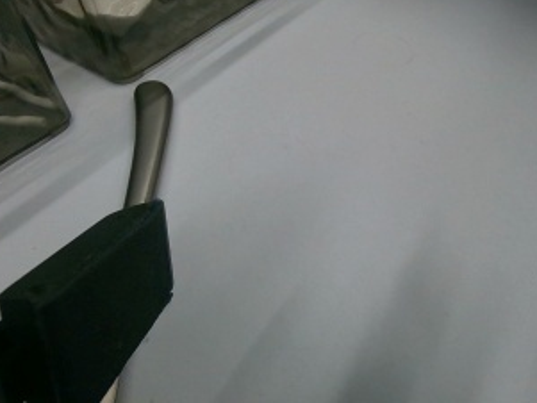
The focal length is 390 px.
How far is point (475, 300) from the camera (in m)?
0.15
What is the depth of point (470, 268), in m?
0.16
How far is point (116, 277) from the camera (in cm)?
6.7
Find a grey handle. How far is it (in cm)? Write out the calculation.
Location: (148, 141)
Edge pixels: (133, 143), (165, 146)
Size in pixels = √((165 − 133)² + (146 − 143)²) = 32 px
Physical size ≈ 1.4 cm
Depth = focal length × physical size / size in pixels = 390 × 1.4 / 32 = 17.1 cm
